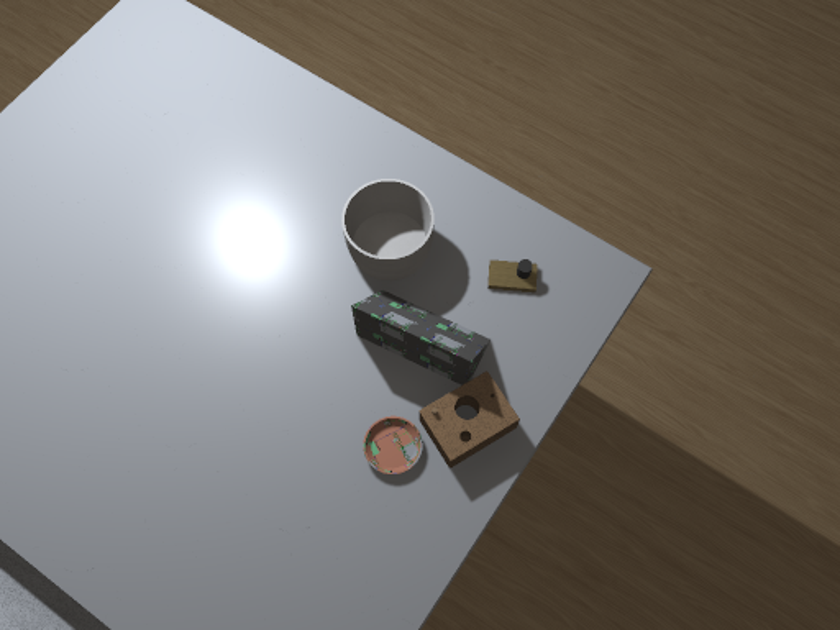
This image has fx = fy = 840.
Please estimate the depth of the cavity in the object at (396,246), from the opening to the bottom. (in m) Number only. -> 0.069
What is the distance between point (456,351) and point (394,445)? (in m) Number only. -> 0.141
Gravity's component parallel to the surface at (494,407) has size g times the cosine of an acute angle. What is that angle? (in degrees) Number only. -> 90
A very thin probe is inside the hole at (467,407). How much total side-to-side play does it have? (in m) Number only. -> 0.030
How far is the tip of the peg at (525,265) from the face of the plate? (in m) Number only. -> 0.020
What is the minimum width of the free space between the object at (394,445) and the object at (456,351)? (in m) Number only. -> 0.072
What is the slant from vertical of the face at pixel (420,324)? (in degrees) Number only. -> 37
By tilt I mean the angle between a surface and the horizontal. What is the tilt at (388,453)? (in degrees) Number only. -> 0
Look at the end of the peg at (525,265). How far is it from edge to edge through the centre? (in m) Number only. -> 0.019
